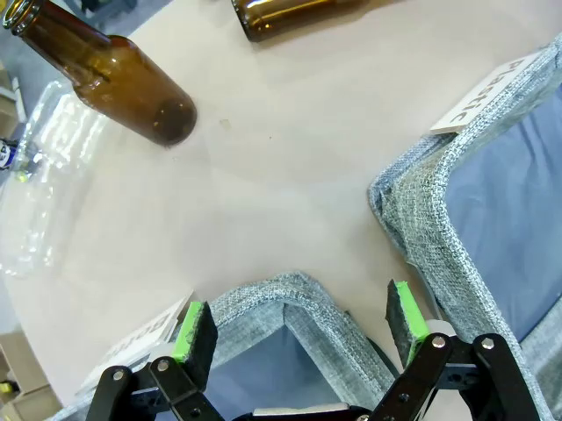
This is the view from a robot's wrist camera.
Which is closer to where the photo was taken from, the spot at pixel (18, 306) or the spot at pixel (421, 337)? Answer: The spot at pixel (421, 337)
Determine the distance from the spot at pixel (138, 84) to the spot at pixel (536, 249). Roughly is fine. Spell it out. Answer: Thirty-three centimetres
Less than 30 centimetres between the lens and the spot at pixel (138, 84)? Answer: Yes
